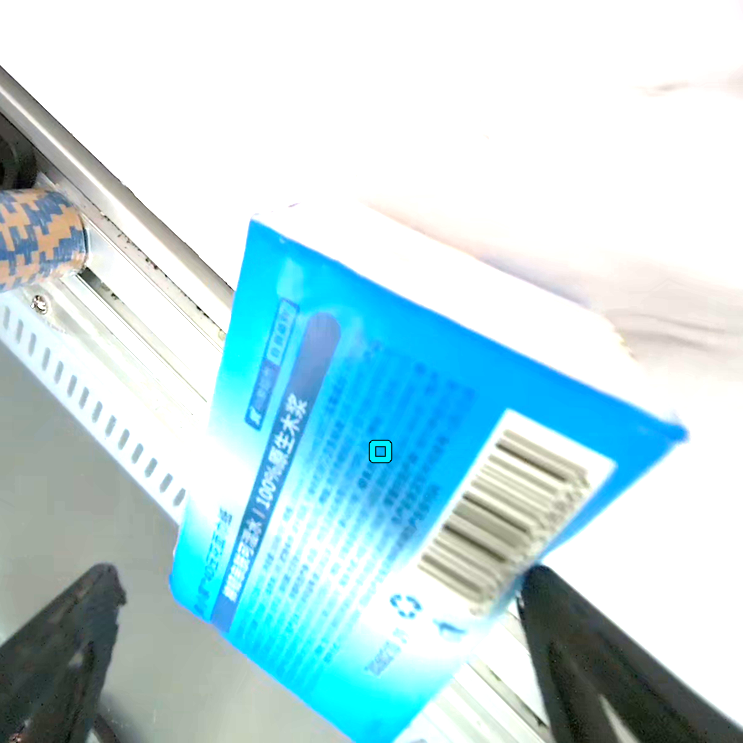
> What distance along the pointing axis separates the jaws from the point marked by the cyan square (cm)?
1.0 centimeters
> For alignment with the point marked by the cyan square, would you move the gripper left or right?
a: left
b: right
b
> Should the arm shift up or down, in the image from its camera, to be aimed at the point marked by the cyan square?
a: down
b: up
b
